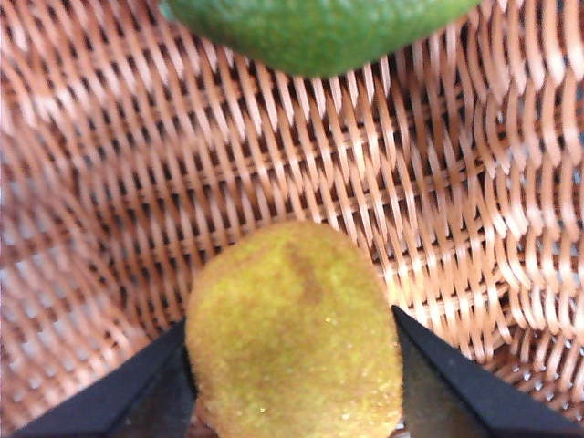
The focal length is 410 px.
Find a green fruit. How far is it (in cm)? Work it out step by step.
Location: (293, 346)
Edges: (186, 329), (395, 329)
Span in pixels = 395 - 186 = 209 px
Physical span ≈ 4.9 cm
Depth = focal length × physical span / span in pixels = 410 × 4.9 / 209 = 9.6 cm
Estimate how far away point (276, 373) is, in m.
0.089
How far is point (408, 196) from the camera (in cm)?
13.9
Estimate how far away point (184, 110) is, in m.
0.133
